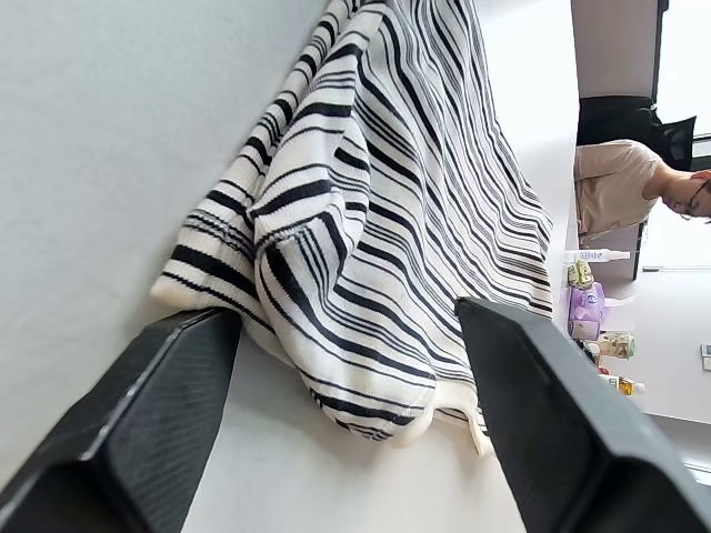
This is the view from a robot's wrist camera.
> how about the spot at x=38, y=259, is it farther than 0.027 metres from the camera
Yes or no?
yes
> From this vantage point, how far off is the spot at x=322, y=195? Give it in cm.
Around 8.9 centimetres.
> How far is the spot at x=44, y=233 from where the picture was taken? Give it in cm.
That's 6.7 centimetres.
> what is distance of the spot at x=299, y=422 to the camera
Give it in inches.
Around 4.3 inches.
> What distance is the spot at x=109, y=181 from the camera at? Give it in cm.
Depth: 7.5 centimetres.
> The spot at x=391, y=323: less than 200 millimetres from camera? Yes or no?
yes
